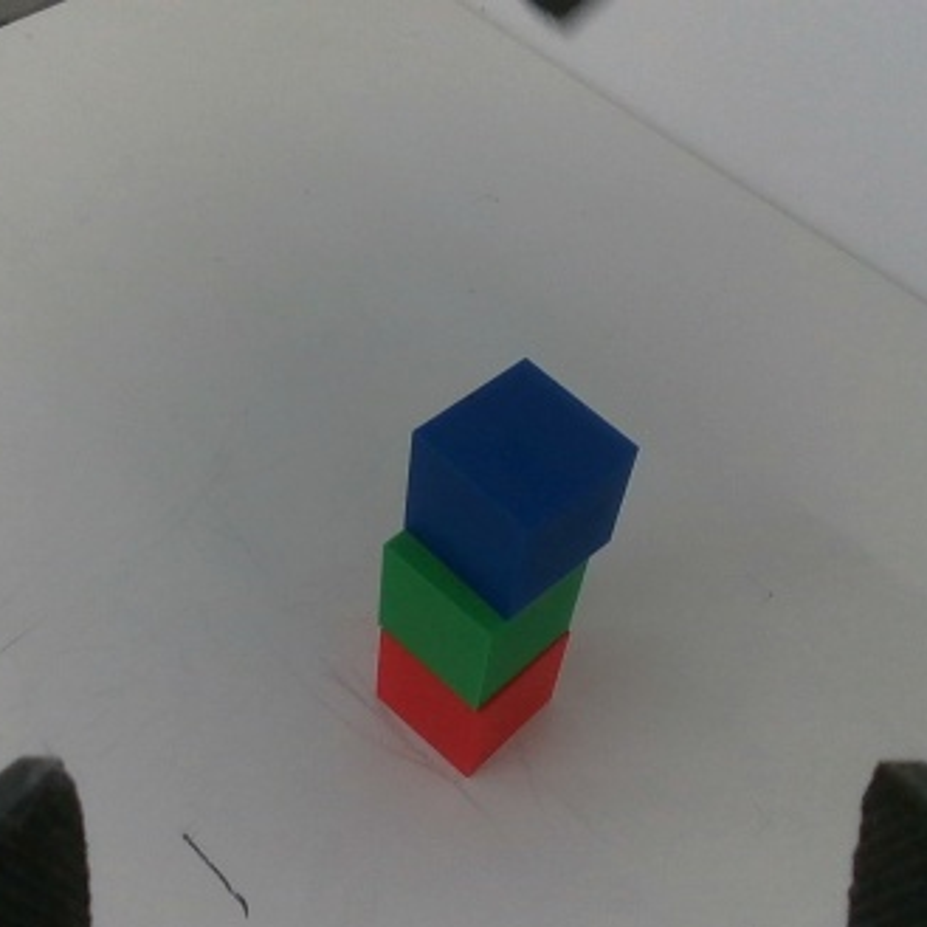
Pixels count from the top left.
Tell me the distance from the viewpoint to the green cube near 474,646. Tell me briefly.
It's about 41.6 cm away.
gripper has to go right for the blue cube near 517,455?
Yep
